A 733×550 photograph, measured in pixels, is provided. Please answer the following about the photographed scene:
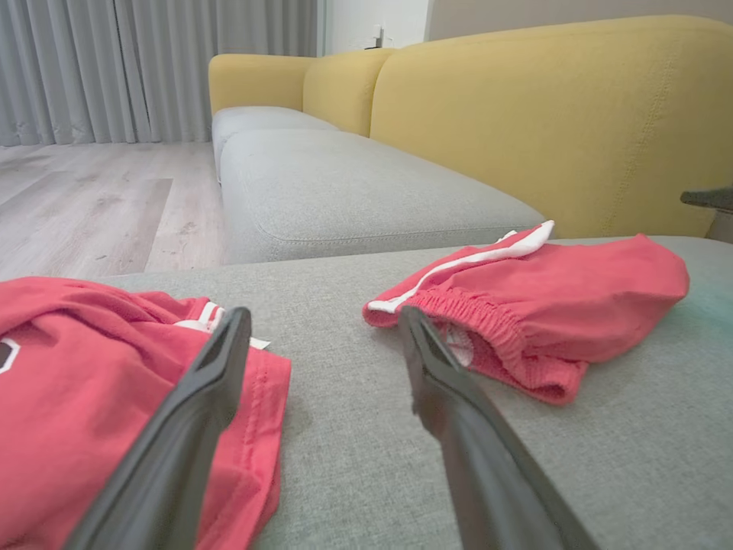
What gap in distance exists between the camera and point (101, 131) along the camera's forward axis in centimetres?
287.2

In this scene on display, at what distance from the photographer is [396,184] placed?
714mm

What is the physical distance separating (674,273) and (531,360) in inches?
6.68

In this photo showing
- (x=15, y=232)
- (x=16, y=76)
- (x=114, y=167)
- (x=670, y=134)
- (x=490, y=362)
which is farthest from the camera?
(x=16, y=76)

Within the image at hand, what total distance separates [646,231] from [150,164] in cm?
256.2

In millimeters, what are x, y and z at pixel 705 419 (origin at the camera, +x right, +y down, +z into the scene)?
(192, 82, 219)

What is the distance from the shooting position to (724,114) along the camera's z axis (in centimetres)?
65.3

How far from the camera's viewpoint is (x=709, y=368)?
0.261 metres

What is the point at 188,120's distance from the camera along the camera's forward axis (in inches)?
122.36

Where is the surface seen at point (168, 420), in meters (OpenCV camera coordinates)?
(-0.038, 0.028, 0.066)

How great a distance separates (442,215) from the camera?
0.641 metres

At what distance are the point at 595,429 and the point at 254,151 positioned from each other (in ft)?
3.250

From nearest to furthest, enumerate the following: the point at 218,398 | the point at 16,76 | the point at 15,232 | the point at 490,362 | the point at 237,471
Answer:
the point at 218,398 → the point at 237,471 → the point at 490,362 → the point at 15,232 → the point at 16,76

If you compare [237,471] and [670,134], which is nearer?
[237,471]

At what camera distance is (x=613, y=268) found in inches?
12.58

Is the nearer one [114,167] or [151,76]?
[114,167]

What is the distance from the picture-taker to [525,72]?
0.831 metres

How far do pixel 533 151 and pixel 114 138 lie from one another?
3360mm

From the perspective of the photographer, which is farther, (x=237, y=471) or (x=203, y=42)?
(x=203, y=42)

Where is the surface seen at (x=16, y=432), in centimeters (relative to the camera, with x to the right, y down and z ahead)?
(-10.2, 4.6, 9.3)

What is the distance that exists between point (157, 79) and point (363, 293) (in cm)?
348.5

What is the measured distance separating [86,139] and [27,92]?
0.492 meters

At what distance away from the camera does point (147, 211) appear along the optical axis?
1531 millimetres
